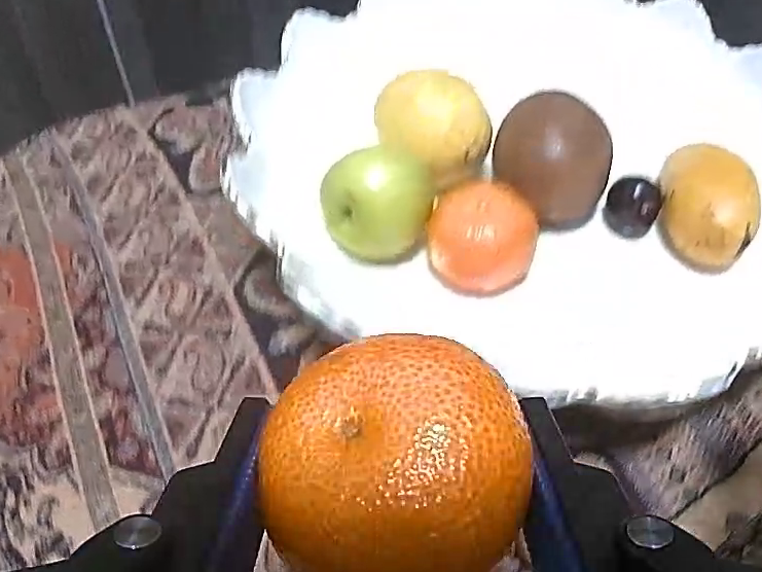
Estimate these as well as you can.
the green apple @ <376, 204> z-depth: 0.254 m.
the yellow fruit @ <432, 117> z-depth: 0.276 m.
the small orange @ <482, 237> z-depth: 0.248 m.
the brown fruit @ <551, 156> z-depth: 0.264 m.
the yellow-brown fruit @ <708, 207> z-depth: 0.249 m.
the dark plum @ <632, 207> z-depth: 0.273 m.
